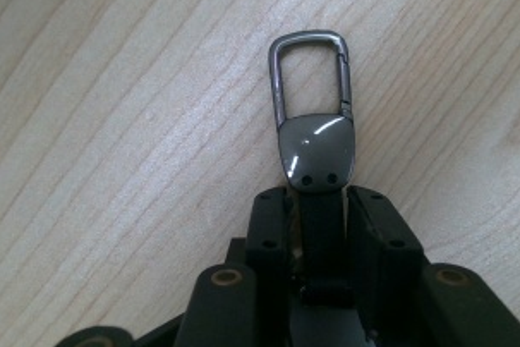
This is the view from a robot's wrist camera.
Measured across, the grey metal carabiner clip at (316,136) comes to 2.0 cm.
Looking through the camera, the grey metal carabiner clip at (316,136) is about 8.5 cm away.
